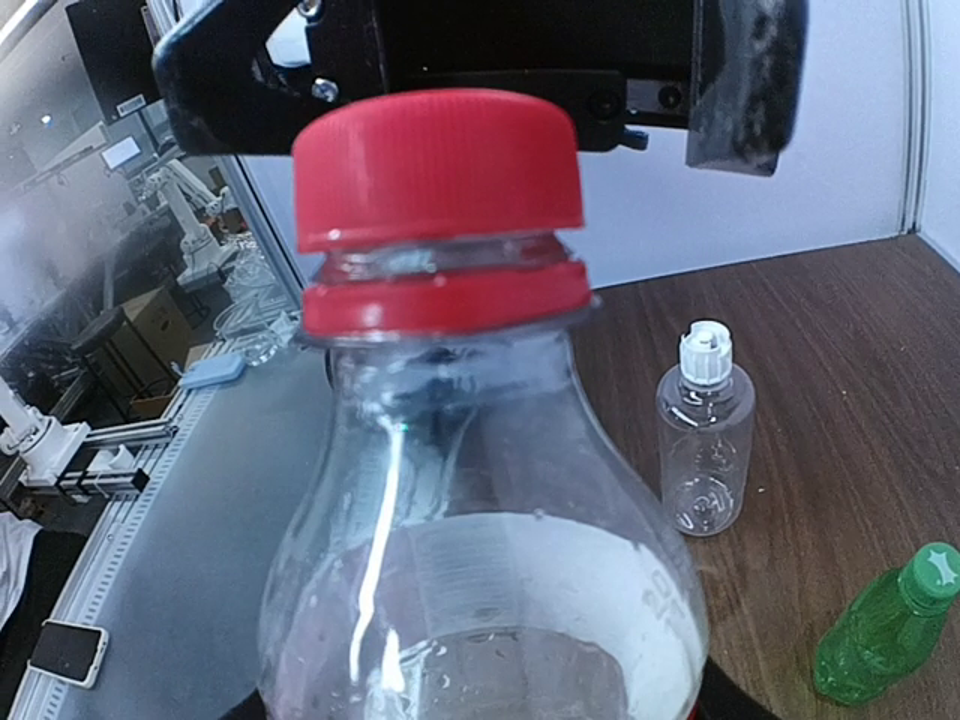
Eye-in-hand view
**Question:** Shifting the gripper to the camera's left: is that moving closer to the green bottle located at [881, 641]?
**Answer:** No.

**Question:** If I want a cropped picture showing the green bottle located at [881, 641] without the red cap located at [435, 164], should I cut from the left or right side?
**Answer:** Left.

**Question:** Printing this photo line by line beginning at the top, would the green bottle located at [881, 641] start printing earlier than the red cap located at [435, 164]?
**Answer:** No.

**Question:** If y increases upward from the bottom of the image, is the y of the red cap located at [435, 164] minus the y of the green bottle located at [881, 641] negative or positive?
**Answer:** Positive.

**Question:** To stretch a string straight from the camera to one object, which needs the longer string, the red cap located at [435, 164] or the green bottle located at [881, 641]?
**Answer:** The green bottle.

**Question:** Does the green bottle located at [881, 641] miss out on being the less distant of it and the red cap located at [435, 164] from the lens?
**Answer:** Yes.

